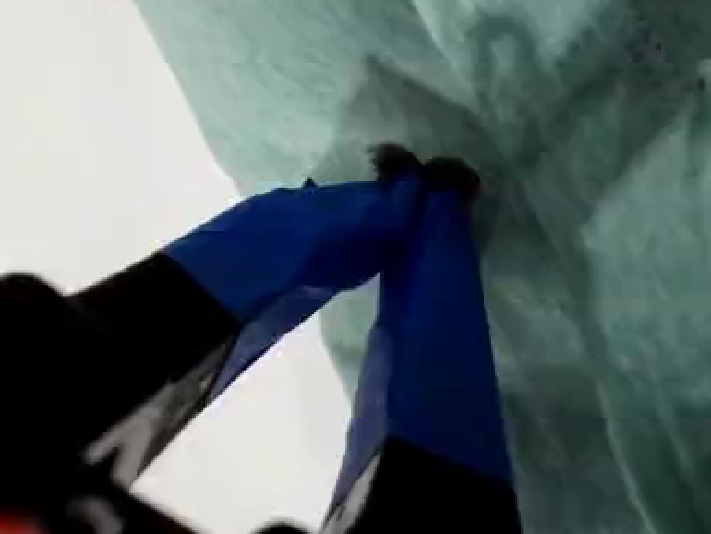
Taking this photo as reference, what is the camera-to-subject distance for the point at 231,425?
237 mm

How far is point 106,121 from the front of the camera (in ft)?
0.783

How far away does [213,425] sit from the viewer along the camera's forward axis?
24.0cm

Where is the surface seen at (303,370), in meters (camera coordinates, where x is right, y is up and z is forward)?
(-0.012, -0.025, 0.219)

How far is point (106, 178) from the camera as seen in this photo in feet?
0.797

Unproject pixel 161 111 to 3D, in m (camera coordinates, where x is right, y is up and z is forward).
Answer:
(-0.048, 0.039, 0.227)

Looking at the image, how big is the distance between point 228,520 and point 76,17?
137mm

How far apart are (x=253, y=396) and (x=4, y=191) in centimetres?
10.1

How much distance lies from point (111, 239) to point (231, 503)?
7.7cm

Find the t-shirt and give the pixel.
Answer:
(698, 257)

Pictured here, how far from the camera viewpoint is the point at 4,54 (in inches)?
10.05

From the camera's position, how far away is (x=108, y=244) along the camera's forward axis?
248mm

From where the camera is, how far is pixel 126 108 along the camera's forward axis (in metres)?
0.233

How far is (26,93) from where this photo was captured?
0.832 feet
